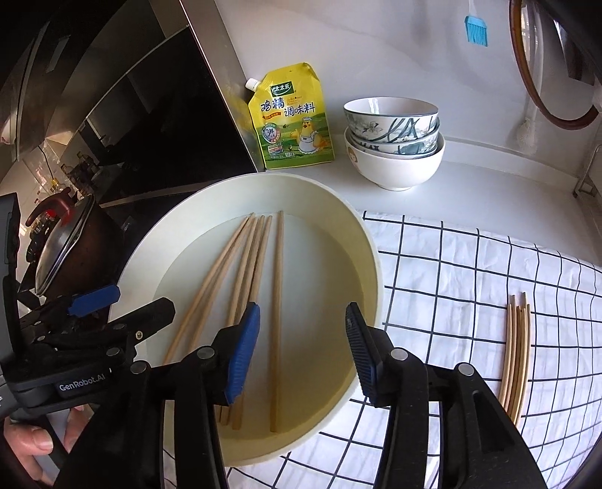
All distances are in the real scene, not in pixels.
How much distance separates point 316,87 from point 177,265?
0.33 metres

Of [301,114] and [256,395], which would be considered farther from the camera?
[301,114]

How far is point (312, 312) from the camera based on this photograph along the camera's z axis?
0.20 m

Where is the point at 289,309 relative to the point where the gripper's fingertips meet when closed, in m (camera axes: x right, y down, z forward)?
(-0.014, 0.012, 0.083)

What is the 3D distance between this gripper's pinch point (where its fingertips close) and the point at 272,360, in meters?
0.08

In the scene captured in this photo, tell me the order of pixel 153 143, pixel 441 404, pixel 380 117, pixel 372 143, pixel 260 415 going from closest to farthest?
pixel 441 404
pixel 260 415
pixel 380 117
pixel 372 143
pixel 153 143

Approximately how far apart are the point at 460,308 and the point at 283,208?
0.749ft

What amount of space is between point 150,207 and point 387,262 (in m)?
0.53

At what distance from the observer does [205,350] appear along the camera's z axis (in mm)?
75

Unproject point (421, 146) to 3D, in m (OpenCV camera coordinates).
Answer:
(0.130, -0.121, 0.207)

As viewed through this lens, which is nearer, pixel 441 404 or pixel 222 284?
pixel 441 404

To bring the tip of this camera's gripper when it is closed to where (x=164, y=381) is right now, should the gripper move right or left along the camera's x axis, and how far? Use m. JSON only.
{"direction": "left", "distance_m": 0.050}

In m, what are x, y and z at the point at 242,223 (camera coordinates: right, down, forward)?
(-0.075, -0.042, 0.284)

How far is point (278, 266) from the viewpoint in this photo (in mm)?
236

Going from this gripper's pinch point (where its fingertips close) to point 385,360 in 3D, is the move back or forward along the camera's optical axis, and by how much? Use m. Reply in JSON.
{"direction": "back", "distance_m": 0.057}

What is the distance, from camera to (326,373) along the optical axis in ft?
0.56

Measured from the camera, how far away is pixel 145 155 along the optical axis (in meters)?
0.38

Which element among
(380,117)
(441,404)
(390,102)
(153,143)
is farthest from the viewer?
(153,143)

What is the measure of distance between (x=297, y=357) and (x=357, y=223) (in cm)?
12.3

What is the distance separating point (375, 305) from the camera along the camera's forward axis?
141 mm

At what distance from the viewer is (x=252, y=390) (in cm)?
17.4

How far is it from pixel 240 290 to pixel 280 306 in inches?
1.89

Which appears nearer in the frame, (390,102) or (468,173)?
(390,102)

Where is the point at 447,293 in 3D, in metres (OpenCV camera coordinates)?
(0.148, 0.037, 0.202)

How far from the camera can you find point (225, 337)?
87 mm

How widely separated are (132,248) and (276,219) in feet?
0.82

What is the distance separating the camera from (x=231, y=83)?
0.26 metres
